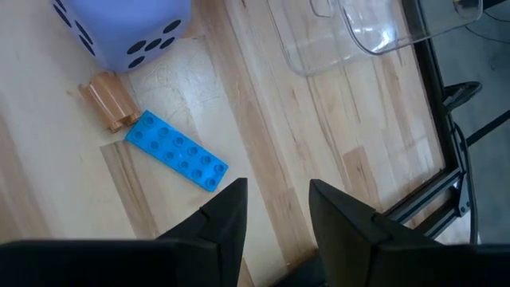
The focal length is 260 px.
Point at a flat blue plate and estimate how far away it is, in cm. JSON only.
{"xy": [176, 151], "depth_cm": 24.5}
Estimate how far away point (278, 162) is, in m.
0.307
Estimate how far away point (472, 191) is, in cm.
44.9
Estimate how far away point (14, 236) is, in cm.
19.8
